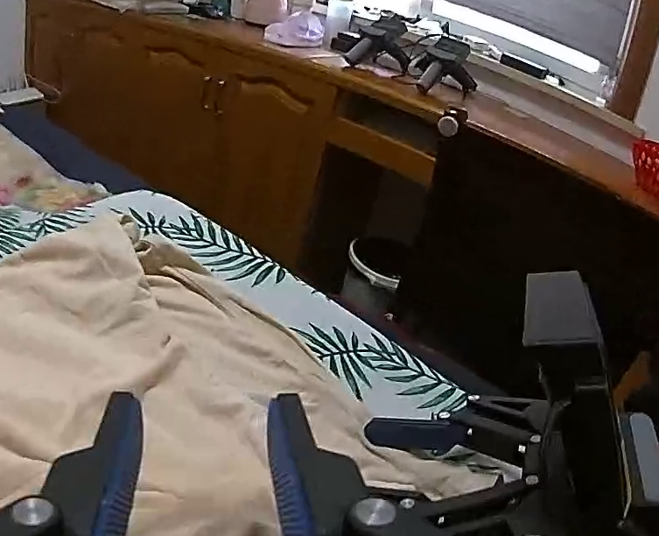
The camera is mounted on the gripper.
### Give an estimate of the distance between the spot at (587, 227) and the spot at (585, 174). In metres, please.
0.080m.

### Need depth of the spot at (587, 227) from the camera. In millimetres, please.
747mm.

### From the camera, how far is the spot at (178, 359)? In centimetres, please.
33.0cm.

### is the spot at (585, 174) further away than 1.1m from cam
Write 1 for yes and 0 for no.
0

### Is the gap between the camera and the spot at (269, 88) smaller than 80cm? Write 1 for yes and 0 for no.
0

